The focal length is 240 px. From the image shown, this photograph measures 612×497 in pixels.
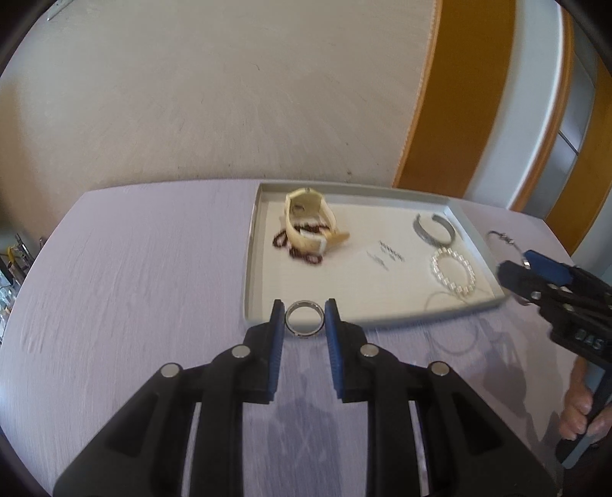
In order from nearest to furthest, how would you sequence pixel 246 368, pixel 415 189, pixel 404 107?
pixel 246 368 → pixel 404 107 → pixel 415 189

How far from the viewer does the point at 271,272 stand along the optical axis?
0.225m

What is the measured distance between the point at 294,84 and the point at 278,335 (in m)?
0.311

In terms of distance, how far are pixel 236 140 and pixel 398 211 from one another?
0.860 feet

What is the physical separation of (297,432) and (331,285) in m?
0.136

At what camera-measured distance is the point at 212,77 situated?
24.0 centimetres

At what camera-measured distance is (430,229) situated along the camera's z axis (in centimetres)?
29.9

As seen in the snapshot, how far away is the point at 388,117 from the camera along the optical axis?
299 mm

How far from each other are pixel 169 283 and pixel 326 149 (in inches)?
11.23

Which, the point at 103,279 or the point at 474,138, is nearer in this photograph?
the point at 103,279

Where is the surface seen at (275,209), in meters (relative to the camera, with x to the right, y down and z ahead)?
(-0.037, -0.052, 0.294)

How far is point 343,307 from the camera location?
20.5cm

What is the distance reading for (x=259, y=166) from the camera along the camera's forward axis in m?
0.354

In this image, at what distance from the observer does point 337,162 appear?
0.356 meters

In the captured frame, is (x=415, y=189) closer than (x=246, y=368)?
No

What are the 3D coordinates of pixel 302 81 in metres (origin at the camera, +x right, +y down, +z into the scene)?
(-0.003, -0.228, 0.260)

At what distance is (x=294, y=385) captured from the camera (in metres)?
0.154
